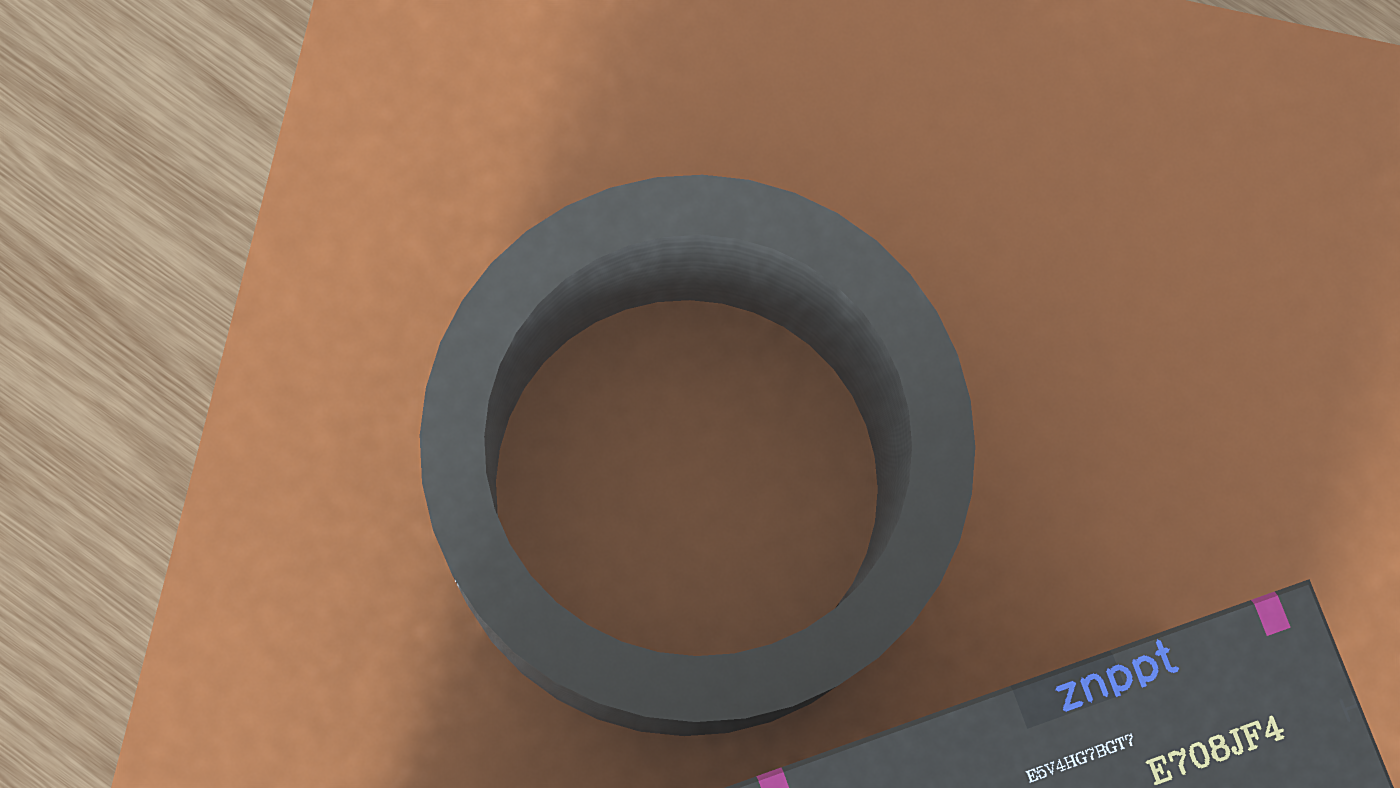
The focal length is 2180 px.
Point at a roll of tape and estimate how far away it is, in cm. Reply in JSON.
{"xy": [770, 279], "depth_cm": 41.3}
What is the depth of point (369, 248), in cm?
44.0
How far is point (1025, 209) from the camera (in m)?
0.448
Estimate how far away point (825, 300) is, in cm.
40.6
